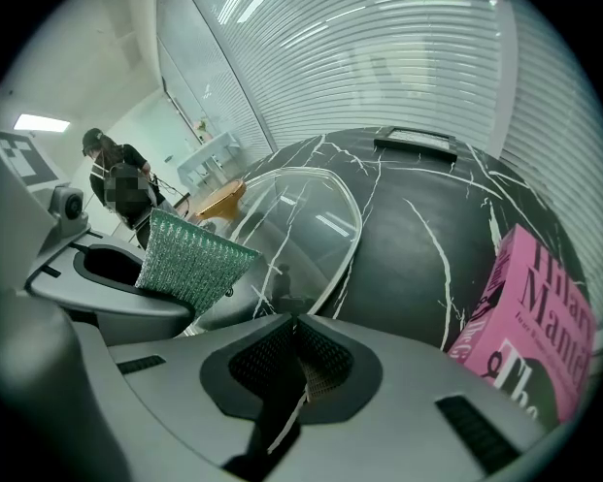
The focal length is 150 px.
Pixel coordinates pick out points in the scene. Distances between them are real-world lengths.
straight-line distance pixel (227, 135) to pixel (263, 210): 59.5 inches
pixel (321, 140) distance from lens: 13.5 inches
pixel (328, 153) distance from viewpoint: 10.9 inches
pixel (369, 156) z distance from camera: 8.9 inches
